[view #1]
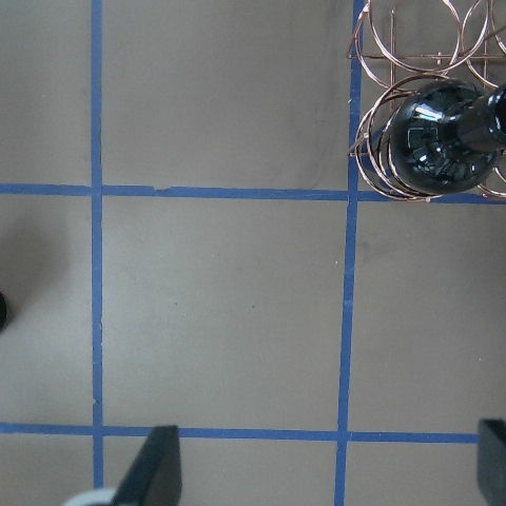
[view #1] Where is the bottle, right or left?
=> right
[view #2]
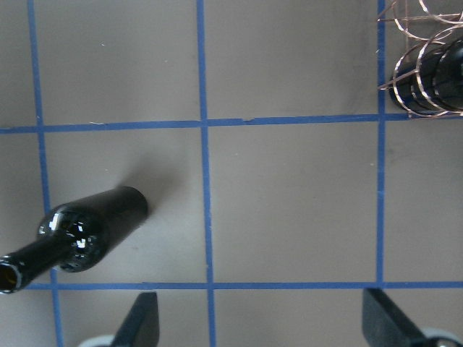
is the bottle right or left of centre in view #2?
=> left
